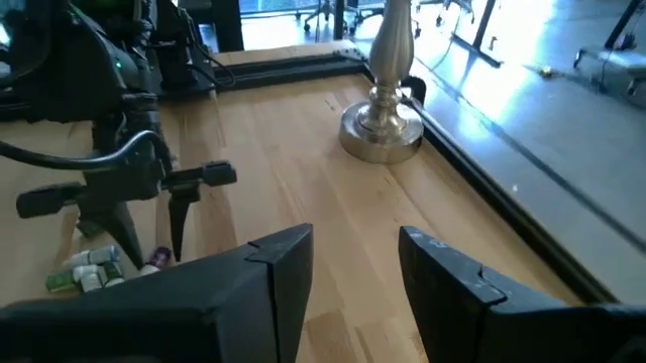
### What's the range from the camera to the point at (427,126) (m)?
0.523 m.

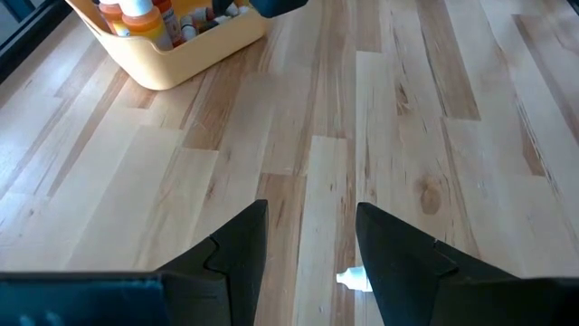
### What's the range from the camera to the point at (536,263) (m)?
0.227 m.

